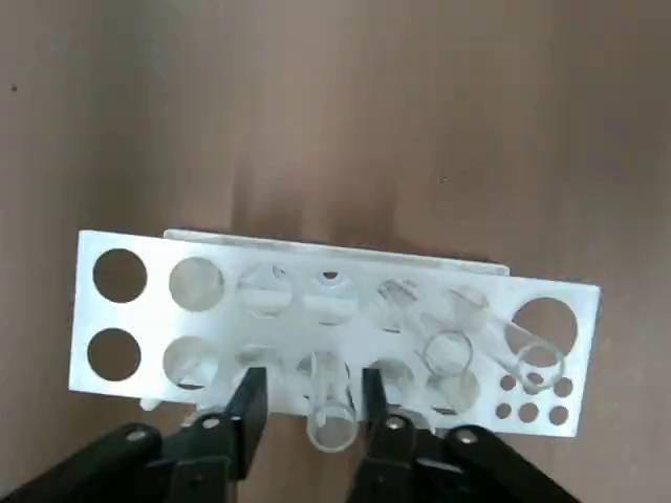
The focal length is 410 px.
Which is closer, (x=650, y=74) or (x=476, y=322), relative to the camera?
(x=476, y=322)

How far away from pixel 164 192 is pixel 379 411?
0.690 feet

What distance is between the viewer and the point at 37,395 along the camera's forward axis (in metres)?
0.271

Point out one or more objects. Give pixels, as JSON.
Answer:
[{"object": "thin clear test tube", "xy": [327, 403]}]

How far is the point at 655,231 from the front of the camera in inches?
10.69

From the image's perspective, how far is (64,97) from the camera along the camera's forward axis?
10.10 inches

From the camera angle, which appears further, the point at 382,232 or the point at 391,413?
the point at 382,232

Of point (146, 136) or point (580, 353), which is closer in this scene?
point (580, 353)

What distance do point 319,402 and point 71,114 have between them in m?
0.243

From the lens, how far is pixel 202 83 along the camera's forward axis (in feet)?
0.845

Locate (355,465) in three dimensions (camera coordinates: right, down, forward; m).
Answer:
(0.013, 0.144, 0.279)

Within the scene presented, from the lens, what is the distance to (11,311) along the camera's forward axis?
0.267 metres

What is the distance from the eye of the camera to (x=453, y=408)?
180mm

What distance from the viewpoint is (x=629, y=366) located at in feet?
0.915

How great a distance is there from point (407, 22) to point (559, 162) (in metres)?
0.135

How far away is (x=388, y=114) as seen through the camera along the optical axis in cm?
26.2

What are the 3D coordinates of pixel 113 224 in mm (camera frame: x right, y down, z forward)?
(-146, -21, 264)

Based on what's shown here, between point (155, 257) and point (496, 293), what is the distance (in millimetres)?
145
